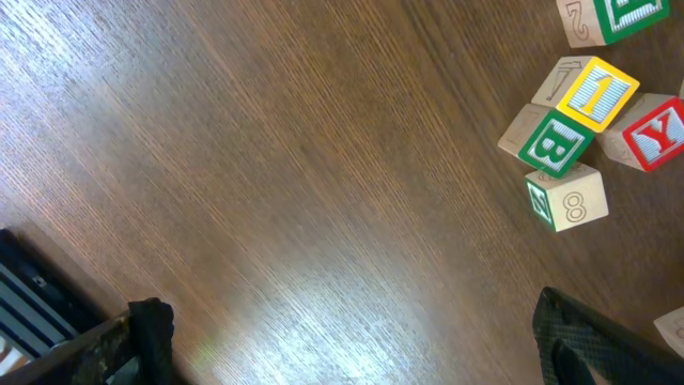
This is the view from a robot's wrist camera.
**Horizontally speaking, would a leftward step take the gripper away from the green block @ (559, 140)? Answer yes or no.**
yes

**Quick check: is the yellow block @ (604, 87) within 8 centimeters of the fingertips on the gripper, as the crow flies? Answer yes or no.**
no

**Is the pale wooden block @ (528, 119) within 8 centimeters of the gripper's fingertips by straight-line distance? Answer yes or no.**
no

